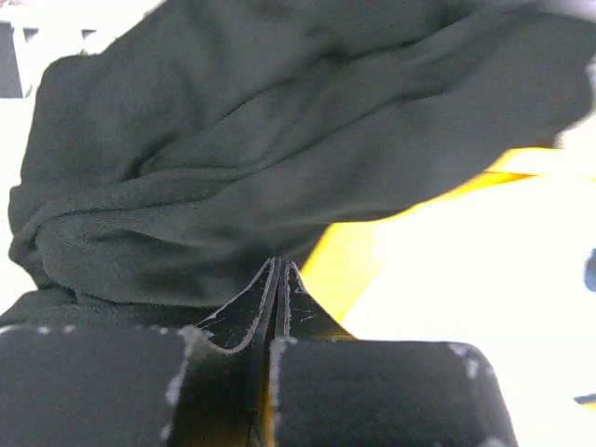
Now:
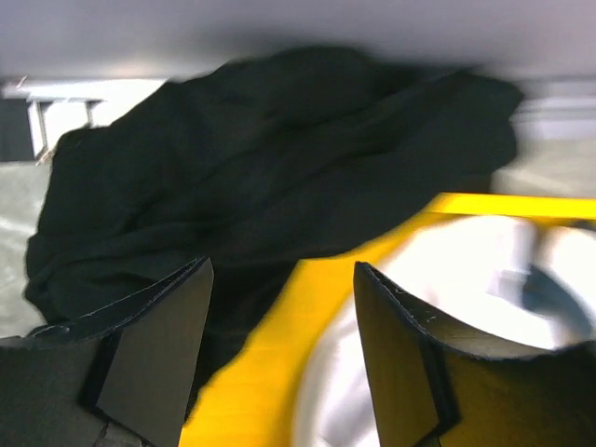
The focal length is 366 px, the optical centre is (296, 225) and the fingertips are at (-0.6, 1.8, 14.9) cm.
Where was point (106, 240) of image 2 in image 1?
[103, 189]
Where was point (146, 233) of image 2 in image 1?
[153, 182]
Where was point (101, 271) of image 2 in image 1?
[98, 226]
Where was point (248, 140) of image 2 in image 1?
[282, 64]
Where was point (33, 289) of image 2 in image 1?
[18, 248]
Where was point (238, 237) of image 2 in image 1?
[266, 191]
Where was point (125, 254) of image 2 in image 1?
[126, 207]
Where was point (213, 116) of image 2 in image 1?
[239, 31]
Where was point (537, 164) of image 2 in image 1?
out of view
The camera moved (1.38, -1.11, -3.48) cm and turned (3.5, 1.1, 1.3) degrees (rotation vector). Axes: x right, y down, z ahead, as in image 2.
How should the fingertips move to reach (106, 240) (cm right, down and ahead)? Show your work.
Same point in image 1: (103, 189)
Lens distortion: small
Corrected for the turn = (103, 189) rotated by (-3.5, -1.1, -1.3) degrees = (94, 216)
Disparity in y = 216 - 240 = -24 px
Pixels from centre = 216 - 225 = -9 px
Depth = (focal length * move down - pixels from centre * move ahead) / disparity = (366 * (-1.11) - (-9) * (-3.48)) / (-24) = (-406.26 - 31.32) / (-24) = -437.58 / (-24) = 18.2 cm
Right of the camera: about -9.6 cm
Down from the camera: about 0.7 cm
Offset = (right, down, depth) - fingertips = (-9.6, 0.7, 18.2) - (-0.6, 1.8, 14.9) = (-9.0, -1.1, 3.3) cm
Would closing now pinch that exact spot? no
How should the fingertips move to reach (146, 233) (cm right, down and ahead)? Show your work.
Same point in image 1: (153, 182)
Lens distortion: small
Corrected for the turn = (153, 182) rotated by (-3.5, -1.1, -1.3) degrees = (145, 208)
Disparity in y = 208 - 233 = -25 px
Pixels from centre = 208 - 225 = -17 px
Depth = (focal length * move down - pixels from centre * move ahead) / disparity = (366 * (-1.11) - (-17) * (-3.48)) / (-25) = (-406.26 - 59.16) / (-25) = -465.42 / (-25) = 18.6 cm
Right of the camera = (x - centre x) * depth / focal length = (146 - 296) * 18.6 / 366 = -7.6 cm
Down from the camera = (y - centre y) * depth / focal length = (233 - 225) * 18.6 / 366 = 0.4 cm
Offset = (right, down, depth) - fingertips = (-7.6, 0.4, 18.6) - (-0.6, 1.8, 14.9) = (-7.0, -1.4, 3.7) cm
Would closing now pinch that exact spot? no
